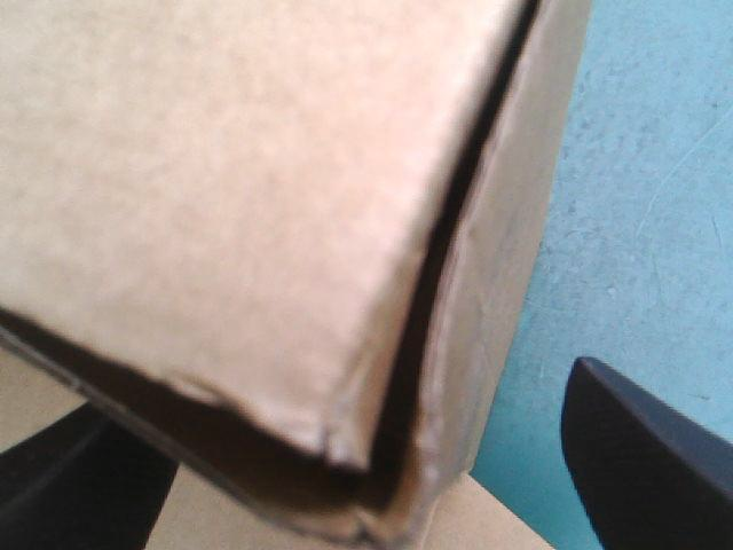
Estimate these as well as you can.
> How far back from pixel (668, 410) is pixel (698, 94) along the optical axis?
~14.8 cm
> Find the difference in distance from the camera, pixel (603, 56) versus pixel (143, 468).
~15.6 cm
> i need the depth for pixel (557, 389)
~21.9 cm
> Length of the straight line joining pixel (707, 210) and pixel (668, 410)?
~16.4 cm
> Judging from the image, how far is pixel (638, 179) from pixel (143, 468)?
~21.6 cm
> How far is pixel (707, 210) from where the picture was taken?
~22.9 cm
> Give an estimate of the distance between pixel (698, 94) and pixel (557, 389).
~14.0 cm
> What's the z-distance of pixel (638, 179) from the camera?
~23.8 cm
